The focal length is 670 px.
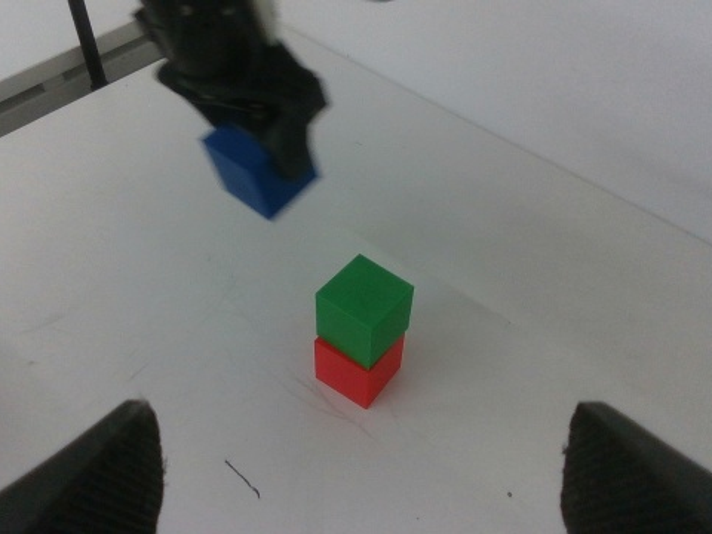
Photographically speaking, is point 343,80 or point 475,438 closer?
point 475,438

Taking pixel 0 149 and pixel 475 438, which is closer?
pixel 475 438

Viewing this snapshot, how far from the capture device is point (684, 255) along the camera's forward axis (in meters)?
0.64

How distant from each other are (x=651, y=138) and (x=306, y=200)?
327 mm

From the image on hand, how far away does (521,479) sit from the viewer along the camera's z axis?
1.605ft

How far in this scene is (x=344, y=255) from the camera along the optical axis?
618 millimetres

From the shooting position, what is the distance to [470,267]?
2.015ft

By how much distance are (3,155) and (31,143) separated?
1.23 inches

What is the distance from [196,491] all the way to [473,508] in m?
0.20

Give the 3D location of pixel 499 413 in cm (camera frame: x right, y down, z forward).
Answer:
(11.0, 11.3, 52.3)

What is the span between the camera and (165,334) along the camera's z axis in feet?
1.84

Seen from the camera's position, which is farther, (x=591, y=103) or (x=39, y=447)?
(x=591, y=103)

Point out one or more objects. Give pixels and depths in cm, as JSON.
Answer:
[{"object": "blue cube", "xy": [257, 168], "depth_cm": 39.5}, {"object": "green cube", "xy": [362, 306], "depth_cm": 45.7}, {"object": "red cube", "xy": [358, 370], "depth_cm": 48.6}, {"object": "faint short dark scratch", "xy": [244, 478], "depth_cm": 48.3}]

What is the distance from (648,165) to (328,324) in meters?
0.37

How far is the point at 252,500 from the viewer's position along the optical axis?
0.47 meters

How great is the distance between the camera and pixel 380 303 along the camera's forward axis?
46.0 centimetres

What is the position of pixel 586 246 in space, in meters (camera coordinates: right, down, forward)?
(0.216, -0.019, 0.639)

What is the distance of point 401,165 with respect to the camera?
702 mm
